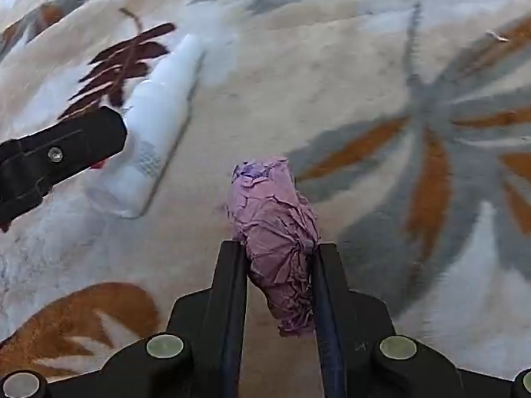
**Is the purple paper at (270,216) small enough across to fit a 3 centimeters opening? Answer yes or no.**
Yes.

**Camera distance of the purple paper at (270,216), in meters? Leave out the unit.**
0.117

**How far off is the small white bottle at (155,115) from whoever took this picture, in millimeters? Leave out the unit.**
222

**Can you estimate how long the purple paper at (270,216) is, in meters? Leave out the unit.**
0.048

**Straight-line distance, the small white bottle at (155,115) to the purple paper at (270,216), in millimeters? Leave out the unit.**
123

